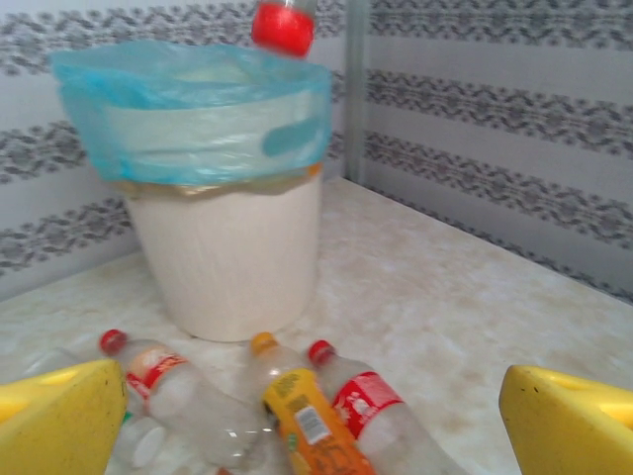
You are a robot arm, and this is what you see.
Q1. camera to the spot at pixel (372, 237) distance pls
Answer in a sentence.
A1. Its depth is about 703 millimeters.

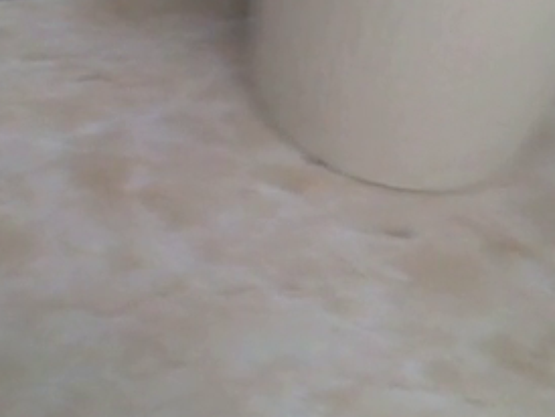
Q2. camera to the spot at pixel (152, 243) distance pls
Answer in a sentence.
A2. Its depth is about 483 millimeters.

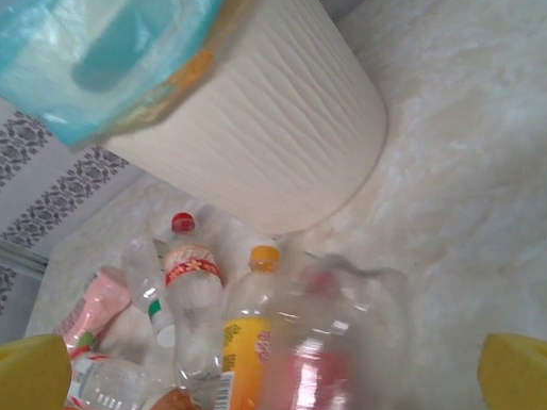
Q3. camera to the spot at pixel (368, 396) distance pls
Answer in a sentence.
A3. Its depth is about 302 millimeters.

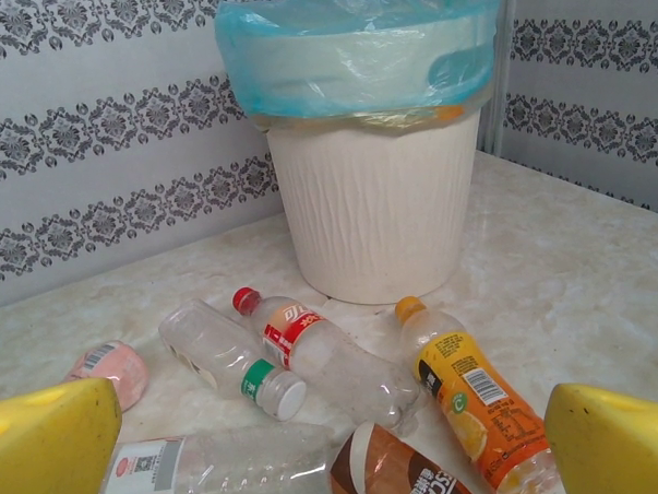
Q4. camera to the spot at pixel (514, 32) distance pls
Answer in a sentence.
A4. Its depth is about 798 millimeters.

